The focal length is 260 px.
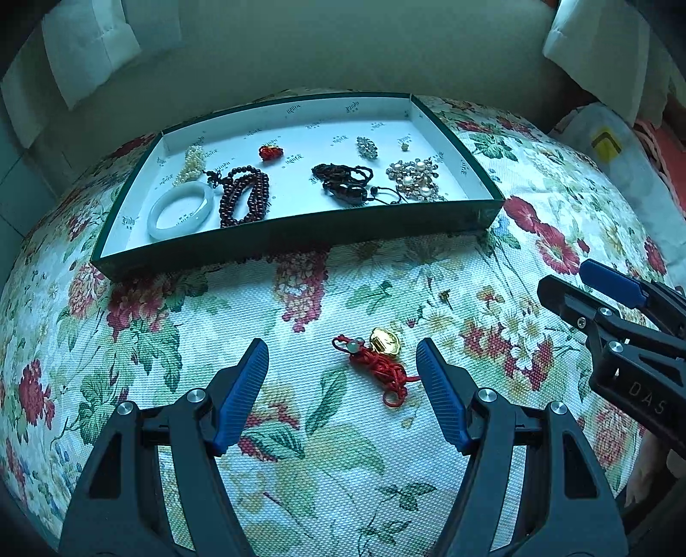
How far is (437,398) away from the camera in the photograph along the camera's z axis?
8.6 cm

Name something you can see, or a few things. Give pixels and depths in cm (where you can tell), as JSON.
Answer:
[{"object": "floral tabletop", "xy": [472, 274], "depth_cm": 17.4}, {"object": "red cord", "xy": [380, 358]}, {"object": "green tray", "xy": [300, 233], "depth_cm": 16.4}]

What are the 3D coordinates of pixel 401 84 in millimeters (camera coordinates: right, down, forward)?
(124, -404, 437)

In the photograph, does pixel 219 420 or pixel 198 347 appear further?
pixel 198 347

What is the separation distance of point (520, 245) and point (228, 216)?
0.24 metres

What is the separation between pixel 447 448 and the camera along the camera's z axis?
11.5 cm

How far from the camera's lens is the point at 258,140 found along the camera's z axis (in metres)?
0.26

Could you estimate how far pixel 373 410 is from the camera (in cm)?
12.9

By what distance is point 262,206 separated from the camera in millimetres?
191

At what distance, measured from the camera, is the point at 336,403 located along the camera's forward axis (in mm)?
131

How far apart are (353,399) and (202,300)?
4.59 inches

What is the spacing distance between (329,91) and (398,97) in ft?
0.48

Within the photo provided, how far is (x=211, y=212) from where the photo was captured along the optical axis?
0.664 feet

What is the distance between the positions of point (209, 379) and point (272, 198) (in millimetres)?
149

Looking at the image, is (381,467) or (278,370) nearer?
(381,467)

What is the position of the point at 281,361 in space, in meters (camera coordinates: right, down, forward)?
(-0.035, 0.049, 0.143)

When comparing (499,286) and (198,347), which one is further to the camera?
(499,286)

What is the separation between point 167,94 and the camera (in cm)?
33.6
